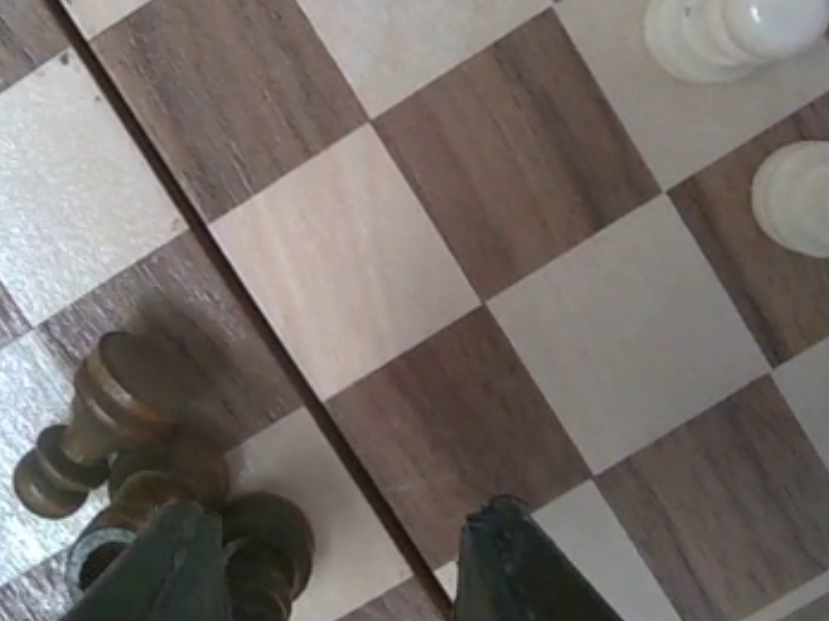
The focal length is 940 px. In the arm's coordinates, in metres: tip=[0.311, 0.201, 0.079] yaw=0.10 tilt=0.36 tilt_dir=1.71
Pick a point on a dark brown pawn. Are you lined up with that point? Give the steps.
Dark brown pawn: pixel (266, 533)
Where the gripper would land: (345, 423)
Error right in the picture ≈ -0.011 m
Error up in the picture ≈ -0.014 m
Picture right, in the arm's axes = (cos(yaw), sin(yaw)) = (cos(0.10), sin(0.10)) = (0.995, 0.100)
Picture up, in the arm's axes = (-sin(yaw), cos(yaw)) = (-0.100, 0.995)
Move = error right · picture right + error up · picture up = -0.011 · (0.995, 0.100) + (-0.014) · (-0.100, 0.995) = (-0.010, -0.015) m
Target = tip + move = (0.311, 0.201) + (-0.010, -0.015) = (0.301, 0.186) m
Length of the move = √((-0.010)² + (-0.015)²) = 0.018 m
Lined up (within 0.02 m)? 0.018 < 0.02, so yes
